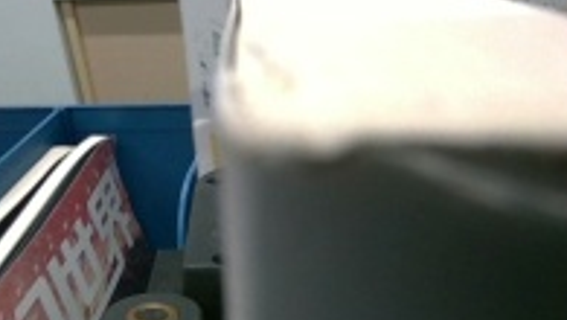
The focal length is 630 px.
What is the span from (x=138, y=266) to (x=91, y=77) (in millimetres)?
1297

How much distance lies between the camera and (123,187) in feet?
1.03

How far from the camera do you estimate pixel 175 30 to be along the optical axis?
56.32 inches

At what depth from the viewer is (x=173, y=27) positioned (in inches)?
56.24

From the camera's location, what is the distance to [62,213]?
24.2cm

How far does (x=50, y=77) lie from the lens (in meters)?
1.50

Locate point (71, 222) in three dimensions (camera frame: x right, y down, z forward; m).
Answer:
(-0.085, 0.025, 0.248)

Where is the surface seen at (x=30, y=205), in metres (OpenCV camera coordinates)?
(-0.099, 0.018, 0.242)

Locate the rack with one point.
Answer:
(129, 138)

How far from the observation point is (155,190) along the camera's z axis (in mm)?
313

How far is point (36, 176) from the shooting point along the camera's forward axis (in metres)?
0.27

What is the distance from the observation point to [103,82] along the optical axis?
1.52 meters
